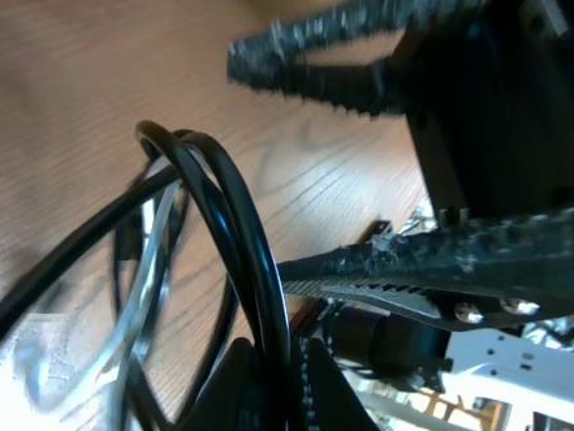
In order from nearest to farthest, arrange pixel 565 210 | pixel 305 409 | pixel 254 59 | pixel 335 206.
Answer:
pixel 305 409
pixel 565 210
pixel 254 59
pixel 335 206

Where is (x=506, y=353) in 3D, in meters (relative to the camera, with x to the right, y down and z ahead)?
(0.200, 0.125, 0.386)

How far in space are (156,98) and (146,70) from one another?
0.02 m

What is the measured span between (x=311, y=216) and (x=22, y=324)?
1.071 feet

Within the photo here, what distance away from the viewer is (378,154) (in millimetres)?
646

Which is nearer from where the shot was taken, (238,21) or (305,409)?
(305,409)

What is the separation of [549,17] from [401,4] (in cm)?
4.1

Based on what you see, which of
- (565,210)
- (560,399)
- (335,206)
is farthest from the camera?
(335,206)

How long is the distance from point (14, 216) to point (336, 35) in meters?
0.24

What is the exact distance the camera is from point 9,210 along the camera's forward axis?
258 mm

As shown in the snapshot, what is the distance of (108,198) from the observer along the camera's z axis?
1.017 feet

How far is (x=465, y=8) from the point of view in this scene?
0.13 metres

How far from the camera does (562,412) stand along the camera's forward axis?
35.9cm

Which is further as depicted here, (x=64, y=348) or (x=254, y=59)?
(x=64, y=348)

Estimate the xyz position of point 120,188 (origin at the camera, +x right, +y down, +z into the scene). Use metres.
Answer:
(-0.126, -0.021, 0.316)

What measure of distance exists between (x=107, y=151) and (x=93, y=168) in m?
0.02

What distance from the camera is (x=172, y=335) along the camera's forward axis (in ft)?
1.19

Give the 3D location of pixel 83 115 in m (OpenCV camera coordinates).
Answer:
(-0.142, -0.070, 0.290)

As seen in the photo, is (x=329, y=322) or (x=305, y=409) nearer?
(x=305, y=409)

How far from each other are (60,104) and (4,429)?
212 mm

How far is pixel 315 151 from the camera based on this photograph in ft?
1.69

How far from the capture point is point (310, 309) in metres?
0.52

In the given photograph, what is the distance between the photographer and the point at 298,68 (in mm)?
140
